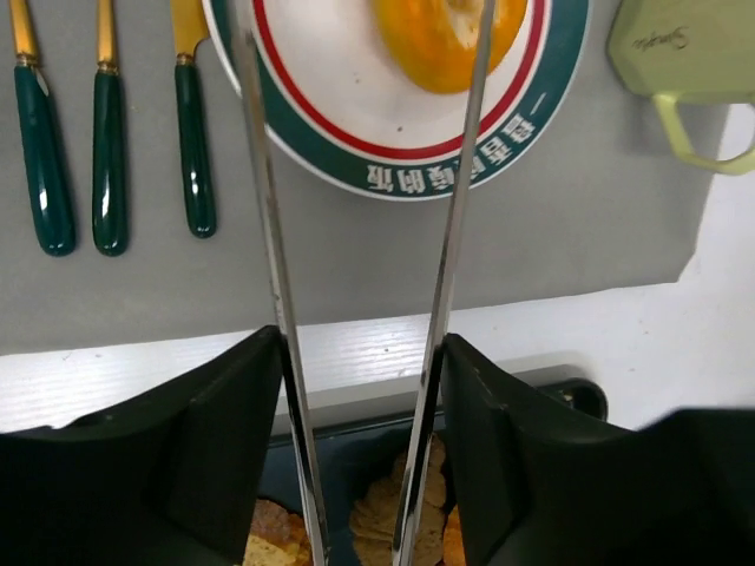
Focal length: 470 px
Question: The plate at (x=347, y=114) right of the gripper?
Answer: nope

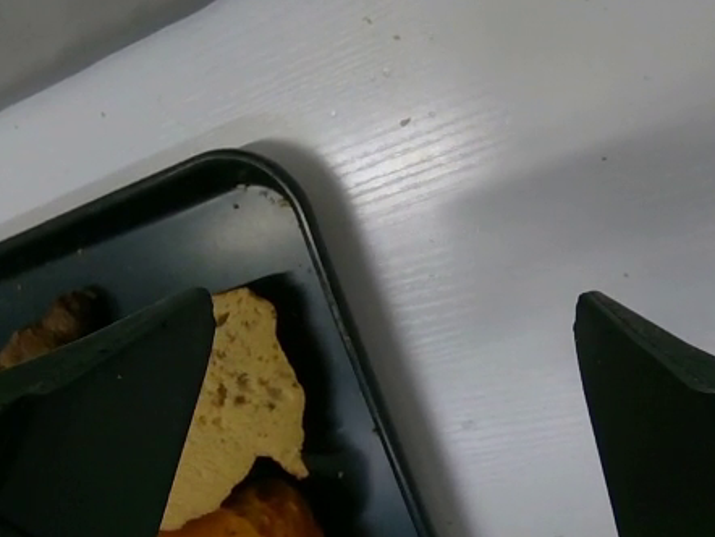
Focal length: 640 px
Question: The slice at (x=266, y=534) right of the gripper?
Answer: nope

